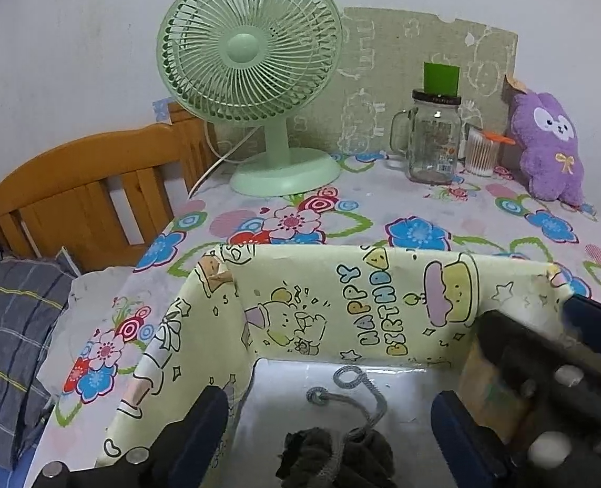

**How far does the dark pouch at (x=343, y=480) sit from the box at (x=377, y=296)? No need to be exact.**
My estimate is 9 centimetres.

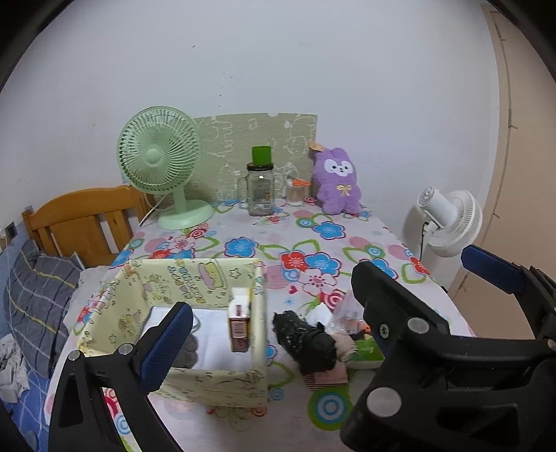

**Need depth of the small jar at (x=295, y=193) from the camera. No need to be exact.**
I'd estimate 63 centimetres.

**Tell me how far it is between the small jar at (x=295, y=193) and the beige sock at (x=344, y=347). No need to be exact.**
I get 49 centimetres.

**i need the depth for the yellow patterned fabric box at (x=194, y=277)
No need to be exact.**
26 centimetres.

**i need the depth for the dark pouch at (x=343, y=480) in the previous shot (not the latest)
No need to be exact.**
Roughly 11 centimetres.

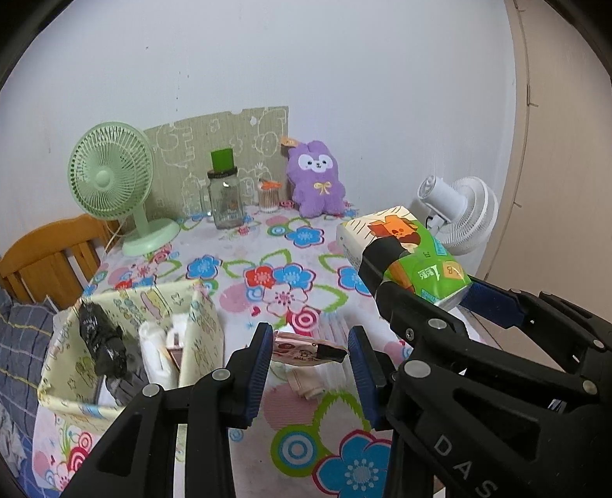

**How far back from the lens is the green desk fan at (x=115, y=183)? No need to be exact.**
Somewhere near 35 centimetres.

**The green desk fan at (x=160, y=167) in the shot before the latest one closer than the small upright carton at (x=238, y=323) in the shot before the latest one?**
no

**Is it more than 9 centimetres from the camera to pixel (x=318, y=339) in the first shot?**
yes

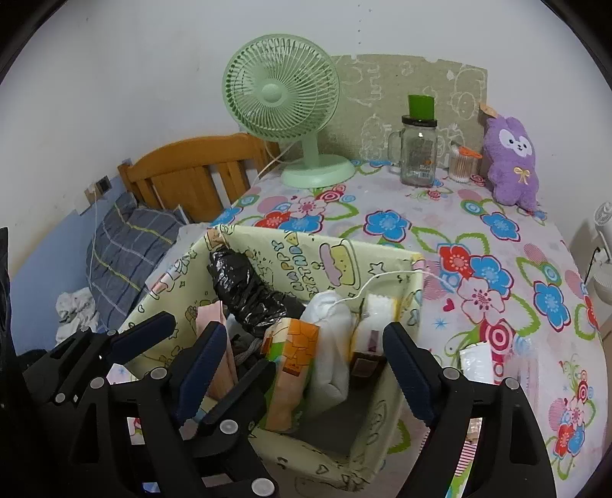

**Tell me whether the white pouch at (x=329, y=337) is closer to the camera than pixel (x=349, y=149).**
yes

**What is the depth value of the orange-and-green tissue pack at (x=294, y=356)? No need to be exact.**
I'd say 13 centimetres.

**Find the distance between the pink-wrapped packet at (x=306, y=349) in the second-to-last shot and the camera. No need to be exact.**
It's 12 centimetres away.

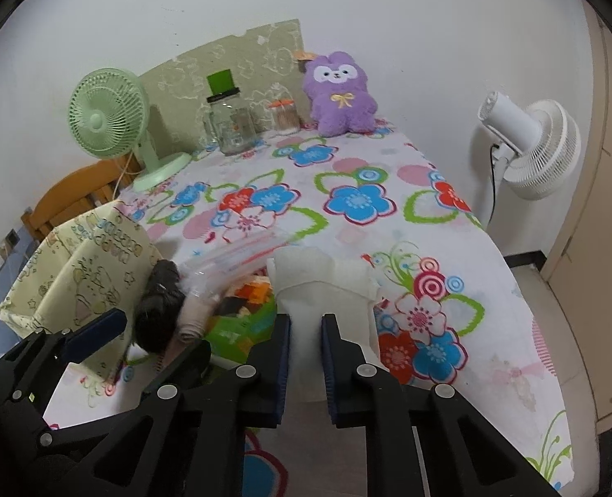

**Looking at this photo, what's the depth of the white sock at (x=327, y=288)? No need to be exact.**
Roughly 14 centimetres from the viewpoint.

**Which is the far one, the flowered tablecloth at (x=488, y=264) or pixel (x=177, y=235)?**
pixel (x=177, y=235)

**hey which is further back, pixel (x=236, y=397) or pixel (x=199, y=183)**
Pixel (x=199, y=183) is the farther one.

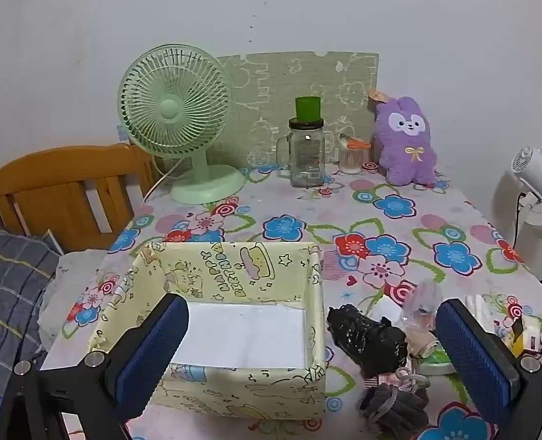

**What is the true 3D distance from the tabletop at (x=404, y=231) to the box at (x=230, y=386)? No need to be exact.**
About 39 centimetres apart.

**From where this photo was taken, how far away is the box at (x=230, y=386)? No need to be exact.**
Estimated at 19 centimetres.

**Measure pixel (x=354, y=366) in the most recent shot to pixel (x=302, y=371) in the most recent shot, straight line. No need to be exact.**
Approximately 13 centimetres.

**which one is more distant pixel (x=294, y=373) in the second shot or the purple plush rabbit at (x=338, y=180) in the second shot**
The purple plush rabbit at (x=338, y=180) in the second shot, it's more distant.

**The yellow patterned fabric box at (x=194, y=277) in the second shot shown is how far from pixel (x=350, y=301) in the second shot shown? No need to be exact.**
Somewhere around 21 centimetres.

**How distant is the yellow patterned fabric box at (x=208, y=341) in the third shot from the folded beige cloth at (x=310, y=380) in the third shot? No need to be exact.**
Close to 11 centimetres.

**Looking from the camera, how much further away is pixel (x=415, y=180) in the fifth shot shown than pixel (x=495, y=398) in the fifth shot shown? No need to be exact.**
About 19 centimetres further away.

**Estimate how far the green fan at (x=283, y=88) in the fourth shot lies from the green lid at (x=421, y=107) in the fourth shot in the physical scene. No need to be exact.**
My estimate is 25 centimetres.

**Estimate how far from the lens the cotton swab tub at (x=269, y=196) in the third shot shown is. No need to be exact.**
62 centimetres from the camera.

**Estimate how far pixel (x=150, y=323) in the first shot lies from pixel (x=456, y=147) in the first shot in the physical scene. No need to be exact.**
Best guess: 45 centimetres.

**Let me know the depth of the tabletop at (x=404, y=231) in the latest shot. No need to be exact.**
Around 46 centimetres.

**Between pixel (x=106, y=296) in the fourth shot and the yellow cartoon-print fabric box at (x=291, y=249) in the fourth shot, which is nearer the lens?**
the yellow cartoon-print fabric box at (x=291, y=249) in the fourth shot

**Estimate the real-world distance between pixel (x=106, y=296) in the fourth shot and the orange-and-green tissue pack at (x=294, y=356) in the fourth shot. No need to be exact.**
Around 91 centimetres.

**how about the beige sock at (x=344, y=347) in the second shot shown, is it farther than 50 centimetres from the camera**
no

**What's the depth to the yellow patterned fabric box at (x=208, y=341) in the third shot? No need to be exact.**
The camera is 21 centimetres from the yellow patterned fabric box at (x=208, y=341) in the third shot.

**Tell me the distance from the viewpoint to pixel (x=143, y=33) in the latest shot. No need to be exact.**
Estimated at 59 centimetres.

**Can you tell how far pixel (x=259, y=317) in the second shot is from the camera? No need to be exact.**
About 19 centimetres.

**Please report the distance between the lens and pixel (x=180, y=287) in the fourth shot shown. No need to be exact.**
About 19 centimetres.

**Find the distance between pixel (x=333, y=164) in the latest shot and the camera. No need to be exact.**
It's 74 centimetres away.

